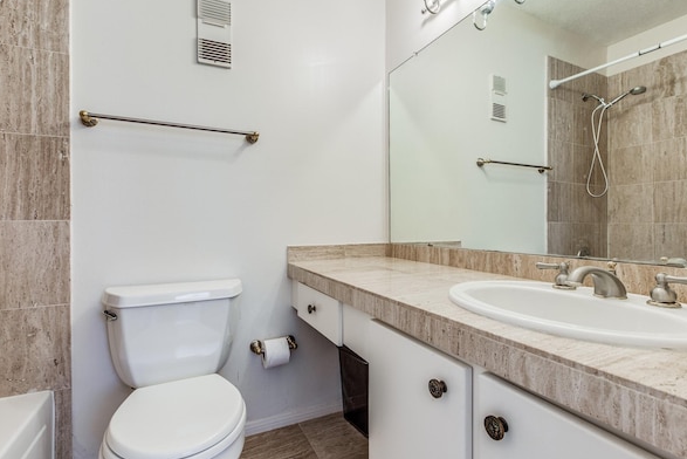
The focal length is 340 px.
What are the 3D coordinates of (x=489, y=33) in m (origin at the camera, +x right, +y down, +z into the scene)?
(0.61, -0.82, 1.43)

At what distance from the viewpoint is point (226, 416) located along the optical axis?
1.03 metres

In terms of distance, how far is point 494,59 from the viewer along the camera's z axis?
4.73 ft

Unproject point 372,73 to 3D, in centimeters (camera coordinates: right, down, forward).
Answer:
(16, -89, 193)

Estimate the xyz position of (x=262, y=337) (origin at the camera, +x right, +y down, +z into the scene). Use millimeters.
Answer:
(-387, 516, 1638)

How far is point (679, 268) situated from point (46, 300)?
1.99m

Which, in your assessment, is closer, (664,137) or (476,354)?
(476,354)

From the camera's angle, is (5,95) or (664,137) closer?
(664,137)

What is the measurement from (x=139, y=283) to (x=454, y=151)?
152cm

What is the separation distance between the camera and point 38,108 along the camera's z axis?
1229mm

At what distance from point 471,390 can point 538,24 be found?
130 centimetres

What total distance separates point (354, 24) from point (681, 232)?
1.70 meters

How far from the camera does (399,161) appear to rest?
1.92 metres

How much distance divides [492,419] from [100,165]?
5.03ft

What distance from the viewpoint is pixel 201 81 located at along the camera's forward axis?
4.89 feet

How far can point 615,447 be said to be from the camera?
0.47 meters

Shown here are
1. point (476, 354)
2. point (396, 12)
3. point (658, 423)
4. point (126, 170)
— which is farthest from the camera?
point (396, 12)

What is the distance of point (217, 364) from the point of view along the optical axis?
1364 mm

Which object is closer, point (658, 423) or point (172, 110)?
point (658, 423)

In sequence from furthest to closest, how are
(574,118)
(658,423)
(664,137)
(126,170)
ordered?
(126,170) > (574,118) > (664,137) > (658,423)

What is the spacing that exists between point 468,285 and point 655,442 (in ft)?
1.97

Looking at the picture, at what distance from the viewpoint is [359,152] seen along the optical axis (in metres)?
1.88

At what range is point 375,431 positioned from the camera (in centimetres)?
103
